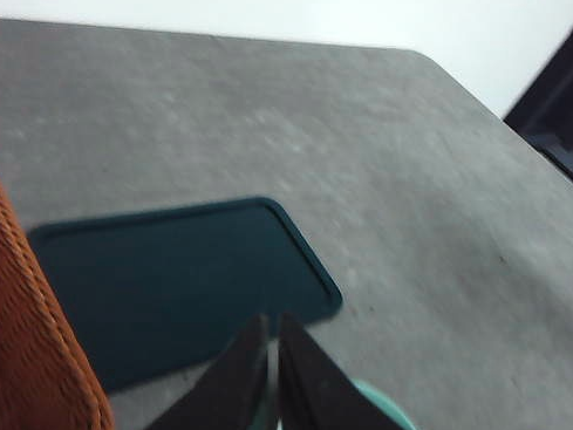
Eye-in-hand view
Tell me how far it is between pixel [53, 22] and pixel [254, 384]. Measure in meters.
~0.711 m
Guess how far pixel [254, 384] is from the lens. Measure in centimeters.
Depth: 9.4 cm.
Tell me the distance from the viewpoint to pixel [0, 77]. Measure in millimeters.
Its depth is about 563 mm.
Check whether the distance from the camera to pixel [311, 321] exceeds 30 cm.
Yes.
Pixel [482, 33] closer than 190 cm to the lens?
Yes.
